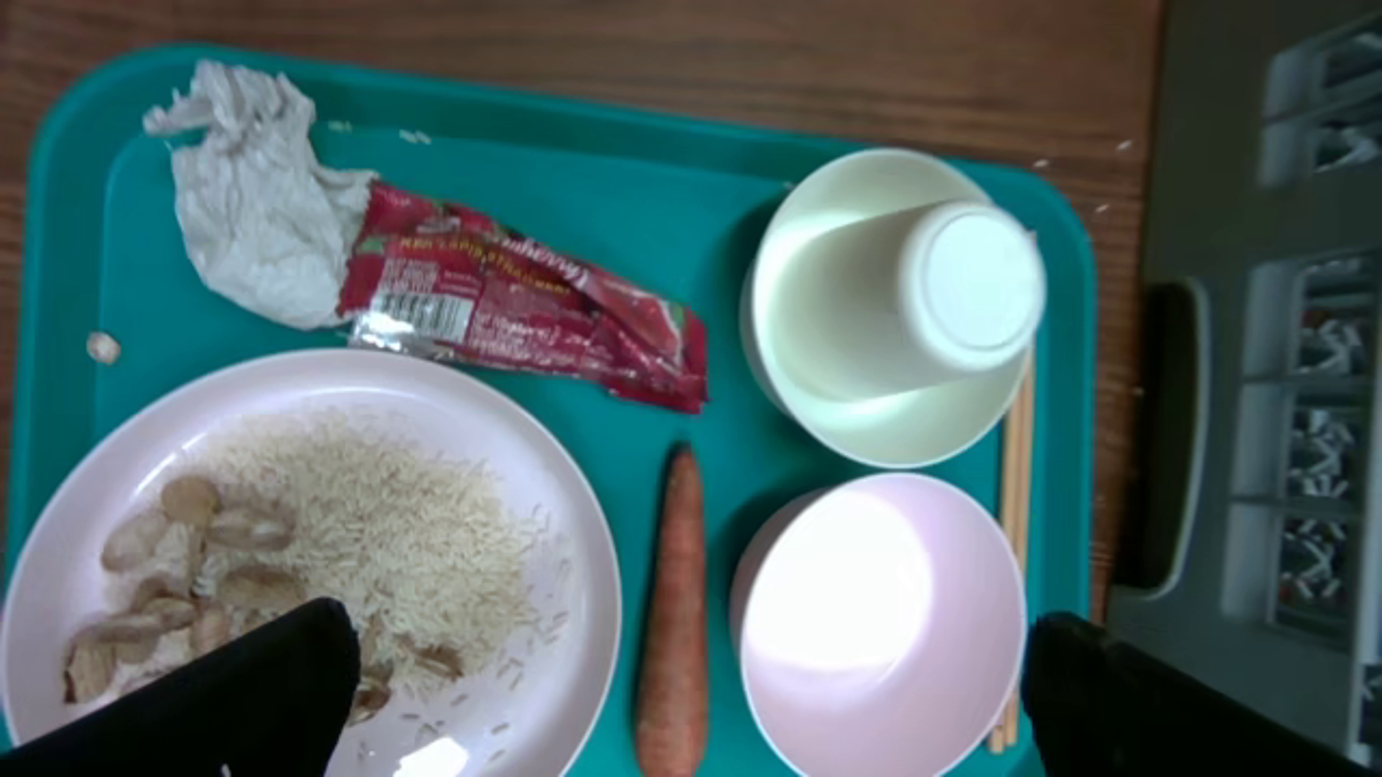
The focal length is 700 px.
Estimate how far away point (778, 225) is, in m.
0.24
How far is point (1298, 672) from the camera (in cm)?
27.2
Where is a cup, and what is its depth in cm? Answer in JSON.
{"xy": [914, 288], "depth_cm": 21.8}
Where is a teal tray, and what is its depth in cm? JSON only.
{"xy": [644, 191], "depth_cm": 28.2}
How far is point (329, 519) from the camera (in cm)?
23.6
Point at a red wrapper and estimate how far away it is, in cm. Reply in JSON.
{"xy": [463, 292], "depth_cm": 24.2}
